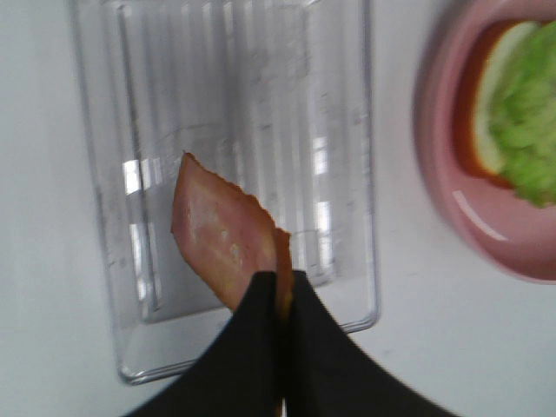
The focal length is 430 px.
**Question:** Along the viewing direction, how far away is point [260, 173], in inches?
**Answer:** 9.9 inches

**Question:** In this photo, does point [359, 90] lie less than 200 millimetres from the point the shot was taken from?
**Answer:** no

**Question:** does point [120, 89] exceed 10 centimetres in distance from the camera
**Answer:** yes

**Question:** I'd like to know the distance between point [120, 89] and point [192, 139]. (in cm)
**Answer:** 4.5 centimetres

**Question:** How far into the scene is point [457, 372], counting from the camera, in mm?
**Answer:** 306 millimetres

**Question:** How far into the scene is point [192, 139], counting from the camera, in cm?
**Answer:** 24.0 centimetres

